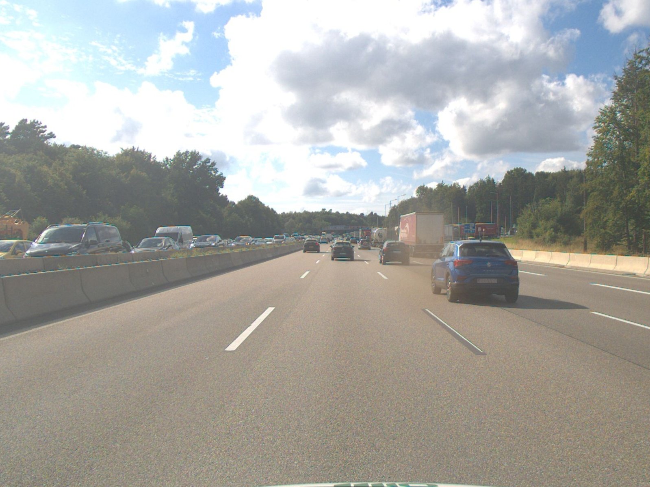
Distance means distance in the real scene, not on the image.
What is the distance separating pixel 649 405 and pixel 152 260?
20297 mm

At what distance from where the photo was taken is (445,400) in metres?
6.37

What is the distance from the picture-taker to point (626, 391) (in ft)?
21.9

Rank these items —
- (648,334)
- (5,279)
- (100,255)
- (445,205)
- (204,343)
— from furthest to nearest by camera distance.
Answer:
(445,205), (100,255), (5,279), (648,334), (204,343)

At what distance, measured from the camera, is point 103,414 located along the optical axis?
5.86m

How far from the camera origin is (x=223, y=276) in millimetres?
27191

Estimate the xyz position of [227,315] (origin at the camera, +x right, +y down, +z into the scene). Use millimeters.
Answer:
(-1989, 1402, 13546)

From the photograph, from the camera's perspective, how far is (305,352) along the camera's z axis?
9118 millimetres

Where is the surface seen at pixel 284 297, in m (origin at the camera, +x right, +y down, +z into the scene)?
(-1.09, 1.39, 17.89)

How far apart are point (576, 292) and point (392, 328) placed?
33.9 ft

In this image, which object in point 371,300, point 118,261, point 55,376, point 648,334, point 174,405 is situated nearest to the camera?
point 174,405

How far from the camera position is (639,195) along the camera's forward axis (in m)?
76.8

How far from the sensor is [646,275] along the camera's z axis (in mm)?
28970

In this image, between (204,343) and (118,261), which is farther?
(118,261)

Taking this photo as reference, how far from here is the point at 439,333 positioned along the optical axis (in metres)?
10.7

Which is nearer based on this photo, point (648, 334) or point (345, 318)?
point (648, 334)

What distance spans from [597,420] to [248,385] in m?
3.47

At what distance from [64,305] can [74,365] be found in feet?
21.0

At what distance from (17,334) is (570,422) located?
8669 millimetres

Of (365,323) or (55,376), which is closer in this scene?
(55,376)

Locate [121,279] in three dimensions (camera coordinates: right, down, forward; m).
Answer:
(-5.53, 0.94, 18.13)

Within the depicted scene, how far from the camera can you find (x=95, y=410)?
6006mm

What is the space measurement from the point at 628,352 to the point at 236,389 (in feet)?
18.3
